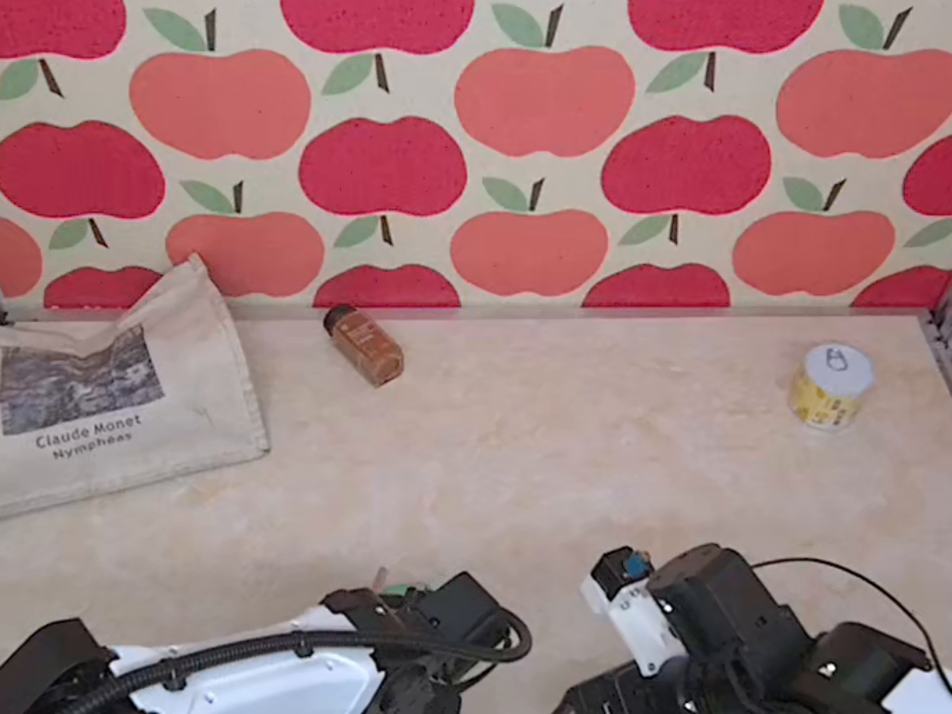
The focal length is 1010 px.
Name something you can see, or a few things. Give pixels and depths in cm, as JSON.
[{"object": "small amber bottle", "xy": [362, 340], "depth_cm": 116.2}]
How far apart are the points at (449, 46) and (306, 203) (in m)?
0.253
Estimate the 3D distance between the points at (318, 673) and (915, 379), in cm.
88.5
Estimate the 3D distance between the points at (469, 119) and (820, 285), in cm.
49.4
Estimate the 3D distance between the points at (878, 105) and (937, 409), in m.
0.350
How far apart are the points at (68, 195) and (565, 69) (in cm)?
57.8
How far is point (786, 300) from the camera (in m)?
1.260
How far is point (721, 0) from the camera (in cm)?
98.9
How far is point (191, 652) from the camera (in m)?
0.527
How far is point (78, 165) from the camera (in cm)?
112.0
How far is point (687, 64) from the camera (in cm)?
103.7
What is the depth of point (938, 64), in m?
1.026
